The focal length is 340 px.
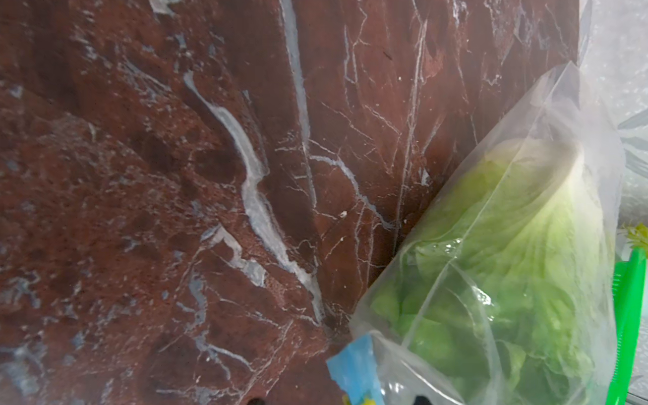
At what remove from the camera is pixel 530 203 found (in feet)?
0.591

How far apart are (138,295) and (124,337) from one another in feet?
0.046

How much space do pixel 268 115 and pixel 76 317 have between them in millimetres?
97

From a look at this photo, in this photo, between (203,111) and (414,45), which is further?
(414,45)

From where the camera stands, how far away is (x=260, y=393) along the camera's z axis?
0.532 ft

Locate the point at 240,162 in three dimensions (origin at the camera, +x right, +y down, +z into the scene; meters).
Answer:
(-0.034, -0.015, 0.143)

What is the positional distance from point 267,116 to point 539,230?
5.72 inches

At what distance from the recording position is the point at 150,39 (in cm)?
11.7

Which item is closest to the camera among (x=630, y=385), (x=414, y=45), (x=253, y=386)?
(x=253, y=386)

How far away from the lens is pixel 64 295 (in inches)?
4.29

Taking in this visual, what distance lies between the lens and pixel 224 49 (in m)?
0.133

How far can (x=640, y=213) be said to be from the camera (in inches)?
19.94

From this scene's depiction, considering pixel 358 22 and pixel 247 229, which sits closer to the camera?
pixel 247 229

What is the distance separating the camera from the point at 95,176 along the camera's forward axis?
111mm

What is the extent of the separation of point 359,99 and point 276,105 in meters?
0.052

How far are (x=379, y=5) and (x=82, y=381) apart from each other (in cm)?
20.2

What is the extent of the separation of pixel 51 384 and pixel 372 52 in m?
0.187

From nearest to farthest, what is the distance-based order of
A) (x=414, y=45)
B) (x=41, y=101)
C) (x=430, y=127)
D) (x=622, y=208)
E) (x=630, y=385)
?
(x=41, y=101), (x=414, y=45), (x=430, y=127), (x=622, y=208), (x=630, y=385)

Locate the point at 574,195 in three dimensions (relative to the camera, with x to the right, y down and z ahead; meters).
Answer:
(0.141, -0.003, 0.184)

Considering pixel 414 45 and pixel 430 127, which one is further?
pixel 430 127

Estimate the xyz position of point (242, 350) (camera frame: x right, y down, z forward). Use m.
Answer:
(-0.037, 0.063, 0.153)

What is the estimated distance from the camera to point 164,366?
0.430 feet

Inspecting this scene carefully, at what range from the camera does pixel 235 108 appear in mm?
139
